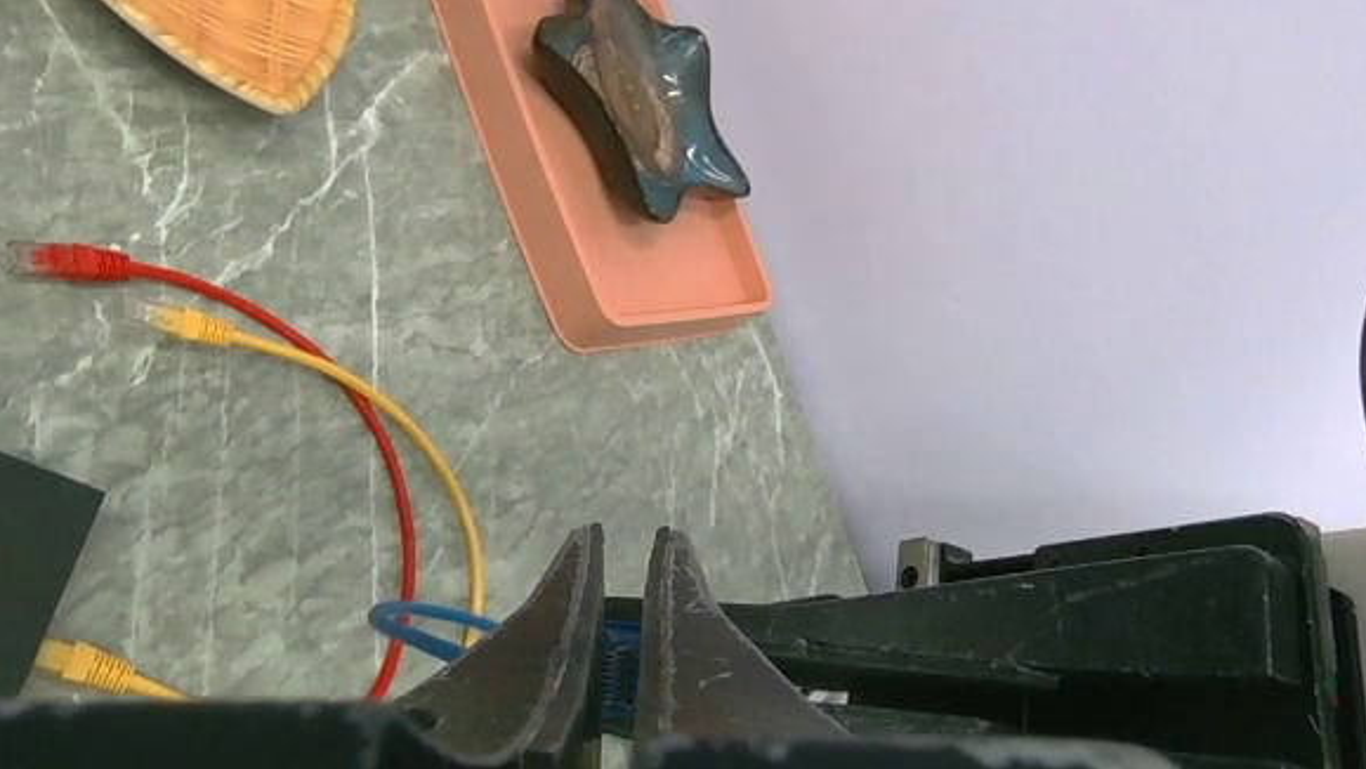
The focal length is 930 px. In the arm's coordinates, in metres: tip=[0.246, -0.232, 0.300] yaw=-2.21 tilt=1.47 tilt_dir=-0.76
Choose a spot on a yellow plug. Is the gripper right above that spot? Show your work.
Yellow plug: at (76, 661)
Spot straight below the gripper: (6, 759)
Error right in the image ≈ 0.005 m
Error up in the image ≈ 0.031 m
Image right, in the arm's axes = (cos(yaw), sin(yaw)) = (cos(-2.21), sin(-2.21)) = (-0.597, -0.803)
Image up, in the arm's axes = (-sin(yaw), cos(yaw)) = (0.803, -0.597)
Move = error right × image right + error up × image up = 0.005 × (-0.597, -0.803) + 0.031 × (0.803, -0.597) = (0.022, -0.023) m
New position = tip + move = (0.246, -0.232) + (0.022, -0.023) = (0.268, -0.255) m
Length of the move = √(0.022² + (-0.023)²) = 0.032 m
Lined up (within 0.02 m)? 0.032 ≥ 0.02, so no
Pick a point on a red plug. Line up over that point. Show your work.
Red plug: at (50, 260)
Spot straight below the gripper: (6, 759)
Error right in the image ≈ -0.051 m (measured parallel to the ground, though from here the point appears right of the landing spot)
Error up in the image ≈ 0.175 m
Image right, in the arm's axes = (cos(yaw), sin(yaw)) = (cos(-2.21), sin(-2.21)) = (-0.597, -0.803)
Image up, in the arm's axes = (-sin(yaw), cos(yaw)) = (0.803, -0.597)
Move = error right × image right + error up × image up = -0.051 × (-0.597, -0.803) + 0.175 × (0.803, -0.597) = (0.171, -0.064) m
New position = tip + move = (0.246, -0.232) + (0.171, -0.064) = (0.417, -0.296) m
Length of the move = √(0.171² + (-0.064)²) = 0.183 m
Already lined up (within 0.02 m)? 0.183 ≥ 0.02, so no
